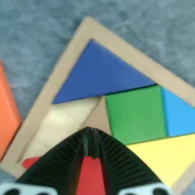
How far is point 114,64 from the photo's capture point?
0.111m

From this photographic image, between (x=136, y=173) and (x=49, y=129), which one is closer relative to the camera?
(x=136, y=173)

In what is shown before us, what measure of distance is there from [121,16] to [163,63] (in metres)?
0.039

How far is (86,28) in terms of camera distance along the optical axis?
0.108 meters

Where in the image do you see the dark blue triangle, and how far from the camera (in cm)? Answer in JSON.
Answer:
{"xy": [98, 73], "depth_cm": 11.3}

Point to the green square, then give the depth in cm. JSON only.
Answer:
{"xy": [136, 114], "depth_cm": 11.7}

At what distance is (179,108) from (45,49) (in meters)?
0.094

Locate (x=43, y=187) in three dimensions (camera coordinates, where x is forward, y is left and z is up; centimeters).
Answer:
(7.5, 2.2, -3.6)

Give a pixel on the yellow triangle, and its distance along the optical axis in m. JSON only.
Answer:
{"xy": [172, 152], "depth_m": 0.122}

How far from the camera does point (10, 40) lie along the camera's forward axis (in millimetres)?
120

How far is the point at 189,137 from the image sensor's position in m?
0.119

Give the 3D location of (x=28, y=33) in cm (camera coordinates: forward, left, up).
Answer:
(11.8, 4.3, 4.0)

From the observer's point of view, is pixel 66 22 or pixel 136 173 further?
pixel 66 22

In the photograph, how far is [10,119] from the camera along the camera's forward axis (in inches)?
4.91

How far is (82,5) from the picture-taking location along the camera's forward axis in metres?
0.112

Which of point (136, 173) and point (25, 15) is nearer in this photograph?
point (136, 173)

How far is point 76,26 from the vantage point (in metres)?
0.115

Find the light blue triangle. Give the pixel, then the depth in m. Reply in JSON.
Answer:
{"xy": [182, 116], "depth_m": 0.116}

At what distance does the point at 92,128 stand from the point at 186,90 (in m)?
0.064

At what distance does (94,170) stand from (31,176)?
0.185 feet

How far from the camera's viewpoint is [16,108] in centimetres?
12.8
